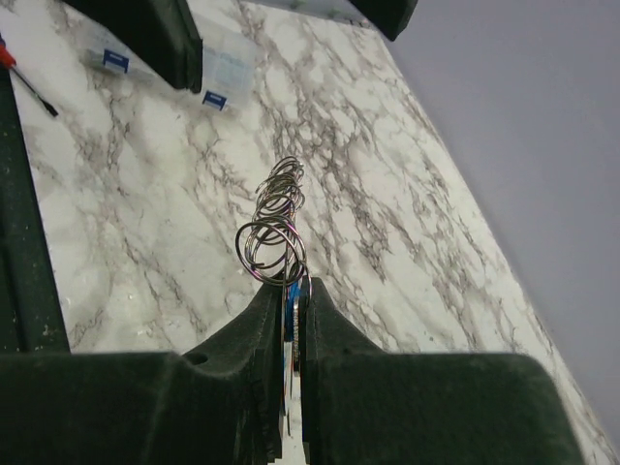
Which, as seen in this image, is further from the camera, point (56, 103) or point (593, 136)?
point (593, 136)

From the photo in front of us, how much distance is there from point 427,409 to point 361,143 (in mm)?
652

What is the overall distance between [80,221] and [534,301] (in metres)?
0.74

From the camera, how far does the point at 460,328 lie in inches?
22.65

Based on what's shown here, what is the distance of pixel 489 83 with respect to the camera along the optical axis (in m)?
0.71

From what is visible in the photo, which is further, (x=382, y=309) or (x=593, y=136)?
(x=593, y=136)

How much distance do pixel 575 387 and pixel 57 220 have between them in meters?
0.82

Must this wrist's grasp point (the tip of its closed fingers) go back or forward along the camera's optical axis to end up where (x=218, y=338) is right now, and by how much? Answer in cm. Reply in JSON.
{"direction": "back", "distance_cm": 6.3}

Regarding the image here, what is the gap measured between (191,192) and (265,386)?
1.318 feet

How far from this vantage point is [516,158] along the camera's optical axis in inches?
27.37

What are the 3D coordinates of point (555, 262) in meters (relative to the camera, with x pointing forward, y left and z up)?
(0.672, -0.433, -0.048)

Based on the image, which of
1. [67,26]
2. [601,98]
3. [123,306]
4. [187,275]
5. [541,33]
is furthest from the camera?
[541,33]

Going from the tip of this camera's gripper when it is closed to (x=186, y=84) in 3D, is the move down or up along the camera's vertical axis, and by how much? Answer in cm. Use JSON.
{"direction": "up", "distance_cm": 5.5}

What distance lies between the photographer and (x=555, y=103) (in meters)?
0.63

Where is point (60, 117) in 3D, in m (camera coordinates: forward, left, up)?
(0.409, 0.275, 0.128)

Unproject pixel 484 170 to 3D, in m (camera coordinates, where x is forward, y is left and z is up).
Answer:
(0.748, -0.340, 0.127)

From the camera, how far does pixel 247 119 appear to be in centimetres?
54.6

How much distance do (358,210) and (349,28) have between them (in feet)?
1.55

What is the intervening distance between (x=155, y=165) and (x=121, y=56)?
0.13 m

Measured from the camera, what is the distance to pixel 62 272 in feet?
1.14

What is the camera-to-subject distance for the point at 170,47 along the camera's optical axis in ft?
0.27

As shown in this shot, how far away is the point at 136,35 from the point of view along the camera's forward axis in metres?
0.09

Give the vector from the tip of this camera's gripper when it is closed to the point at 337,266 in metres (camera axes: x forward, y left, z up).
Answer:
(0.361, -0.039, -0.023)

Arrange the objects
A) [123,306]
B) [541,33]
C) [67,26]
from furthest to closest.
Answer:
[541,33], [67,26], [123,306]

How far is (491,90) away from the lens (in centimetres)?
71.0

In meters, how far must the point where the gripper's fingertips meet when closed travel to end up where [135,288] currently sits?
0.28
